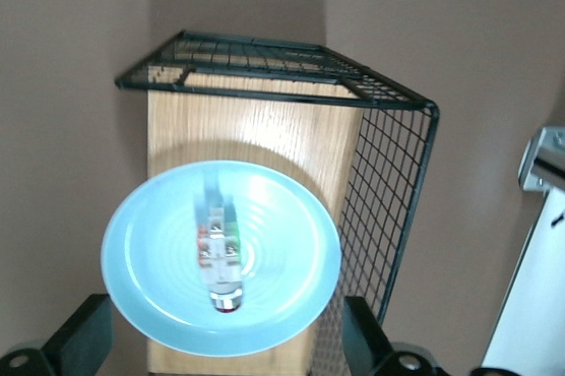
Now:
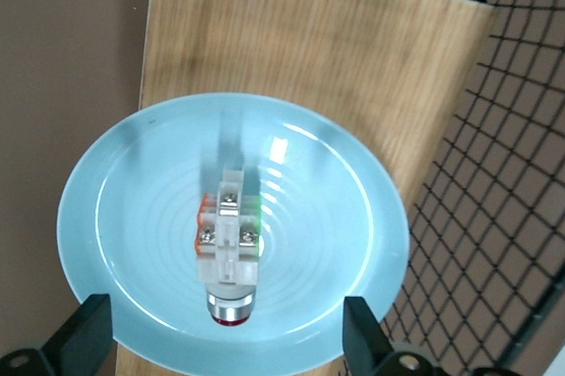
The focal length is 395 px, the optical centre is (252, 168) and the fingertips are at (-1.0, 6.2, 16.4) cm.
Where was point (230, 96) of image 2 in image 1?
[208, 162]
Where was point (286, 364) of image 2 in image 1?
[273, 338]
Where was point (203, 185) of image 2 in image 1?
[198, 219]
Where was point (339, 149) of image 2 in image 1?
[284, 186]
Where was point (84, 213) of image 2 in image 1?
[118, 250]
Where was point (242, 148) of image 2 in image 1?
[220, 192]
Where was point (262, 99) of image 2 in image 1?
[229, 162]
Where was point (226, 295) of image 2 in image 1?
[222, 290]
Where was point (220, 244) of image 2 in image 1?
[214, 257]
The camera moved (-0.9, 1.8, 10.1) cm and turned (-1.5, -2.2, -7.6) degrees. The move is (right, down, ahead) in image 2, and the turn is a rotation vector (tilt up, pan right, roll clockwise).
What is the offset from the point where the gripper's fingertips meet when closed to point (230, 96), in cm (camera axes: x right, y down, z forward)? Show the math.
In image 1: (208, 162)
Lens distortion: small
Without the rotation = (208, 162) rotated by (1.5, 2.2, 7.6) degrees = (225, 147)
Disparity in y = 147 - 96 = 51 px
Pixels from centre = 147 - 168 = -21 px
Depth = (focal length · move down - pixels from centre · move ahead) / disparity = (395 · 1.8 - (-21) · 10.1) / 51 = (711 - (-212.1)) / 51 = 923.1 / 51 = 18.1 cm
Right of the camera = (x - centre x) · depth / focal length = (230 - 252) · 18.1 / 395 = -1.0 cm
Down from the camera = (y - centre y) · depth / focal length = (96 - 168) · 18.1 / 395 = -3.3 cm
From the fingertips = (right, down, depth) - fingertips = (-1.0, -3.3, 18.1) - (-1.0, 6.2, 16.4) = (0.0, -9.5, 1.7) cm
Between the fingers? no
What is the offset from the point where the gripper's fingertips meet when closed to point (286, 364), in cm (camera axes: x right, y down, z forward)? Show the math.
In image 1: (273, 338)
Lens distortion: small
Without the rotation = (273, 338) rotated by (1.5, 2.2, 7.6) degrees = (266, 328)
Disparity in y = 328 - 364 = -36 px
Pixels from centre = 328 - 168 = 160 px
Depth = (focal length · move down - pixels from centre · move ahead) / disparity = (395 · 1.8 - 160 · 10.1) / (-36) = (711 - 1616) / (-36) = -905 / (-36) = 25.1 cm
Right of the camera = (x - centre x) · depth / focal length = (286 - 252) · 25.1 / 395 = 2.2 cm
Down from the camera = (y - centre y) · depth / focal length = (364 - 168) · 25.1 / 395 = 12.5 cm
From the fingertips = (right, down, depth) - fingertips = (2.2, 12.5, 25.1) - (-1.0, 6.2, 16.4) = (3.2, 6.3, 8.7) cm
Between the fingers? no
